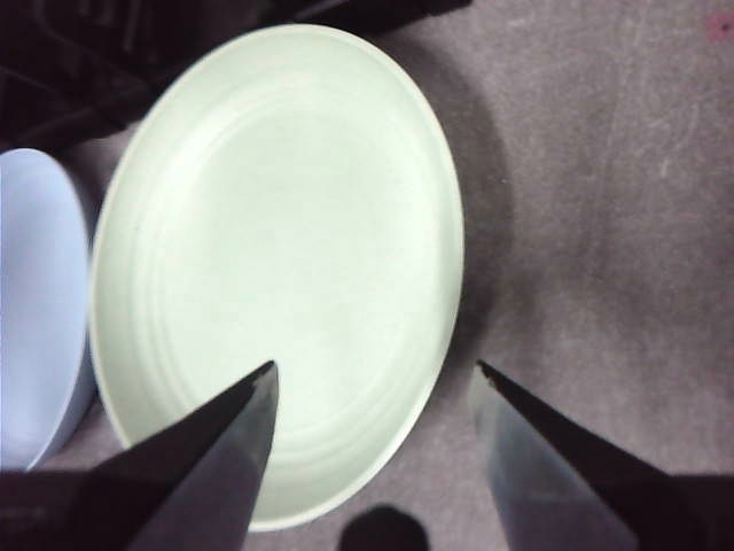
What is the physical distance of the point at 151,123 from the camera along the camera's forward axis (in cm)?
26.3

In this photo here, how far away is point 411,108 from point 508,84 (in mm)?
43

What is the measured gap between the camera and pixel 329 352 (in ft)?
0.738

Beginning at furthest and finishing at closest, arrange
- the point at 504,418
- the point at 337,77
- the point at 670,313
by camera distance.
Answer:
1. the point at 337,77
2. the point at 670,313
3. the point at 504,418

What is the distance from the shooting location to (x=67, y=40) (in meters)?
0.234

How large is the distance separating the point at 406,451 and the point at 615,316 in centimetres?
9.3

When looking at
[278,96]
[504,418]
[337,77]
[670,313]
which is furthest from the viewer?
[278,96]

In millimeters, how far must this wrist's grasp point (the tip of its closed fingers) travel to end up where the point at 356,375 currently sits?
85

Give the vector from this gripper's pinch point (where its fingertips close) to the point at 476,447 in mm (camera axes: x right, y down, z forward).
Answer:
(37, 37, 56)

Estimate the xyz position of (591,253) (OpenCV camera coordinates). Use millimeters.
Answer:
(74, -7, 178)

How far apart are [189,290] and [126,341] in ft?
0.129

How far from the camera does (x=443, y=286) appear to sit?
0.622ft

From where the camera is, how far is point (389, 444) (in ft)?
0.556

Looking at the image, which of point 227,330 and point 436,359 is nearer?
point 436,359

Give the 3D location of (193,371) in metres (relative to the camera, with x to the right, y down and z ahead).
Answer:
(-0.094, 0.050, 0.268)

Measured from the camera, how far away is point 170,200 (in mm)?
291

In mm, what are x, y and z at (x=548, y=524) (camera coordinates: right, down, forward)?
(30, 43, 89)

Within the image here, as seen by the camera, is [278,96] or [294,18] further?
[278,96]

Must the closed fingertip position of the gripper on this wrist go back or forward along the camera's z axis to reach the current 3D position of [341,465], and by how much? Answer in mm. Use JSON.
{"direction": "forward", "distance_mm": 63}

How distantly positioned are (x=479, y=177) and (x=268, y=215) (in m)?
0.108

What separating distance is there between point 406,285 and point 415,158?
0.166 feet

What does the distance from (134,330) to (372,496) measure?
0.151 meters

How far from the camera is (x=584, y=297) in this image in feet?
0.582

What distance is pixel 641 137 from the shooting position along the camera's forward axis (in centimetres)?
17.4

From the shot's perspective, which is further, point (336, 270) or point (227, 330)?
point (227, 330)

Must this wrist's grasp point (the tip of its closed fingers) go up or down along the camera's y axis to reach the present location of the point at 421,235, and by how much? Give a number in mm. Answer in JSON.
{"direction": "up", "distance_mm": 41}

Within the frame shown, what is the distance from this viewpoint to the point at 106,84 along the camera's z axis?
0.272 m
